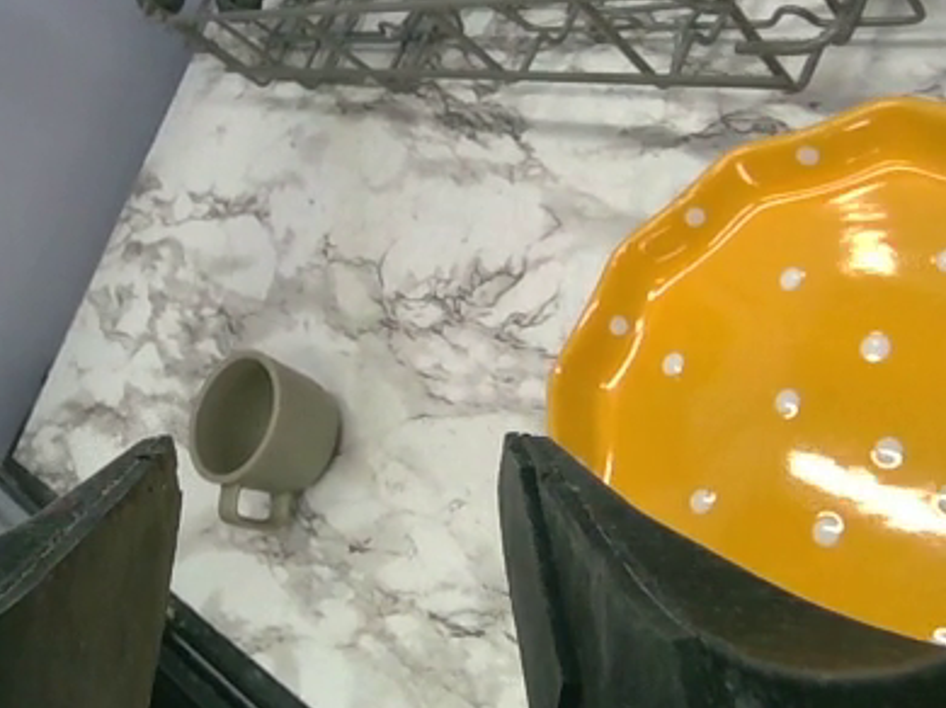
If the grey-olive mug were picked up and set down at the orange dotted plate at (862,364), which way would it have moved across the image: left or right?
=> right
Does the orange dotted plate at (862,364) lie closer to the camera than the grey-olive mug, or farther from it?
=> closer
